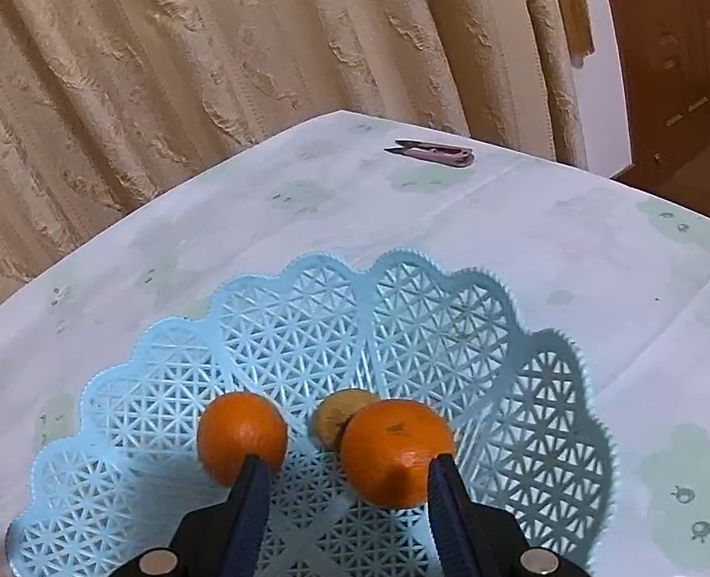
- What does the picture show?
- A gripper reaches toward two orange fruits and a smaller tan round item in a scalloped lattice basket.
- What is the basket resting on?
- A table with a patterned white cloth
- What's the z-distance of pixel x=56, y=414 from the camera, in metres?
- Roughly 0.304 m from the viewpoint.
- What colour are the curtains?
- The curtains are beige-gold.
